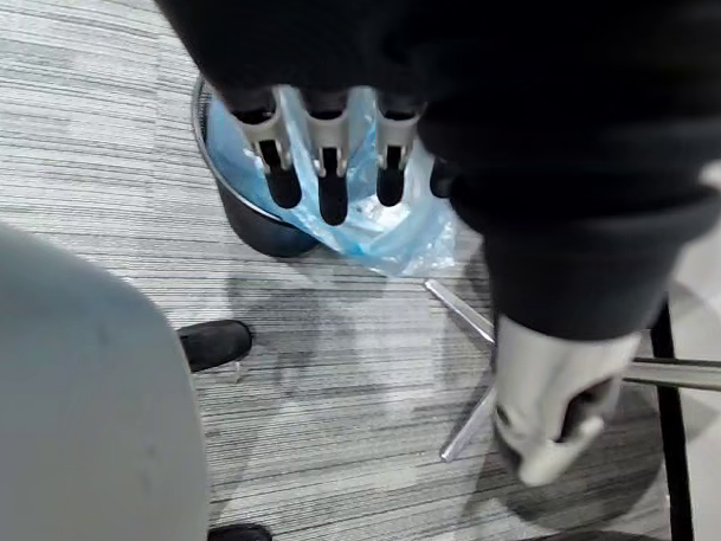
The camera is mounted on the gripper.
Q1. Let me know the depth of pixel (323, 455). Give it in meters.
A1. About 0.577 m.

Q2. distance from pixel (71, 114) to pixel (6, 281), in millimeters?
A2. My estimate is 575 mm.

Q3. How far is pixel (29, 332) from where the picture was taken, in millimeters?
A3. Roughly 108 mm from the viewpoint.

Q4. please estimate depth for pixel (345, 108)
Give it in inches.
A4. The camera is 4.9 in from pixel (345, 108).

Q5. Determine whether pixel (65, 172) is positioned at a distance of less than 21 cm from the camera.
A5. No.

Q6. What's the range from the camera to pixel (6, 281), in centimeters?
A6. Pixel (6, 281) sits about 11.0 cm away.

